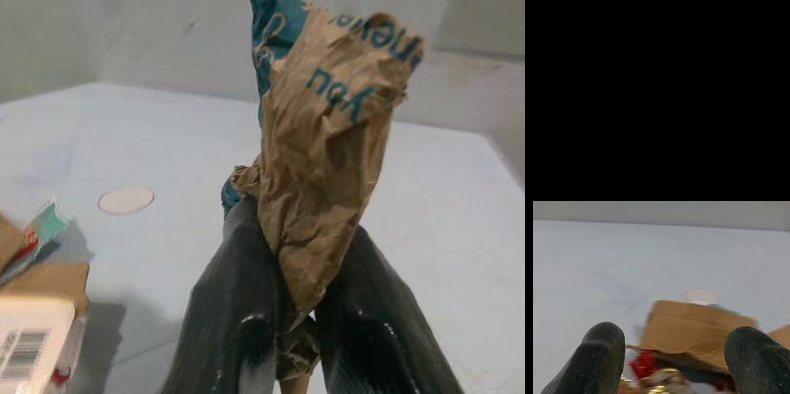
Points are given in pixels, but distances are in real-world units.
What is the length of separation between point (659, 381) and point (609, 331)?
0.077m

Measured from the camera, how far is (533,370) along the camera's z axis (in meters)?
0.206

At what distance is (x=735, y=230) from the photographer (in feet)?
2.847

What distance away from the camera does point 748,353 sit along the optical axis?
84 mm

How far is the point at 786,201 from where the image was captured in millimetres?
862

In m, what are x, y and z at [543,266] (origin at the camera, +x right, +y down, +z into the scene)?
(-0.190, -0.050, 0.404)

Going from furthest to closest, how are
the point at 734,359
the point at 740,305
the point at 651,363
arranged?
the point at 740,305 > the point at 651,363 > the point at 734,359

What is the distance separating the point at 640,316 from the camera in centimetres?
29.4

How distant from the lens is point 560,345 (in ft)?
0.778

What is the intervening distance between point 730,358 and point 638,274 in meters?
0.315

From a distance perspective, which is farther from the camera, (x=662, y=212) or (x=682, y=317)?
(x=662, y=212)

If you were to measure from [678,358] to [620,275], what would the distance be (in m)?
0.230

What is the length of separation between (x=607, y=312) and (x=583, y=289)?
72mm

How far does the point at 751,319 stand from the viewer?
0.239m

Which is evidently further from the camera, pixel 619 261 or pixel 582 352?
pixel 619 261

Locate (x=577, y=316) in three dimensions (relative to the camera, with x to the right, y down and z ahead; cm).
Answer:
(-9.6, 2.2, 28.4)

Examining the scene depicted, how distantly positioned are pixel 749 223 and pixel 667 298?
664mm

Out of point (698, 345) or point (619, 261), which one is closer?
point (698, 345)

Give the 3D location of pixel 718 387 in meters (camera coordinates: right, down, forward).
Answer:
(0.046, 0.073, 0.197)

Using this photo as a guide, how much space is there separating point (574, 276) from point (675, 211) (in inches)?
22.56

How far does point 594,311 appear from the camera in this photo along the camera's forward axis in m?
0.296

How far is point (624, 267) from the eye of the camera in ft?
1.393

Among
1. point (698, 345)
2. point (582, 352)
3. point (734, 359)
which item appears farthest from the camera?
point (698, 345)
